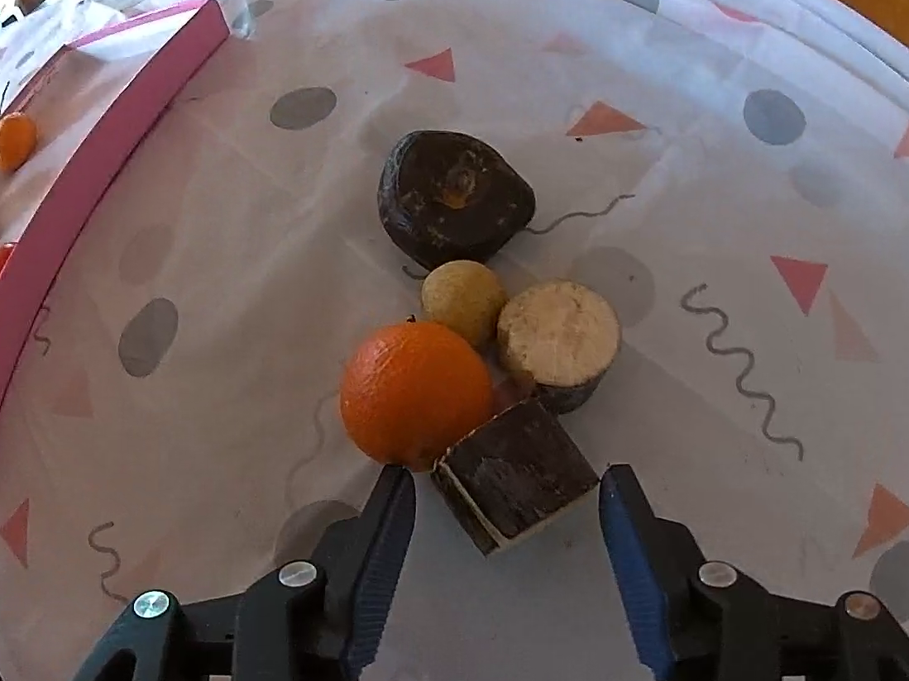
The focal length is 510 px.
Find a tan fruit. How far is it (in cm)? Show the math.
Pixel: (461, 300)
Edge pixels: (428, 276), (498, 318)
Span in the image = √((498 − 428)² + (318 − 276)²) = 82 px
True span ≈ 2.4 cm
Distance from the camera = focal length × true span / span in the image = 510 × 2.4 / 82 = 14.9 cm
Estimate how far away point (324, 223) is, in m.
0.176
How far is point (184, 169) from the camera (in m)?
0.192
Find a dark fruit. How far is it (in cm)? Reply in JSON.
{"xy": [454, 197], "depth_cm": 15.6}
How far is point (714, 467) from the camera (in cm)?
14.3
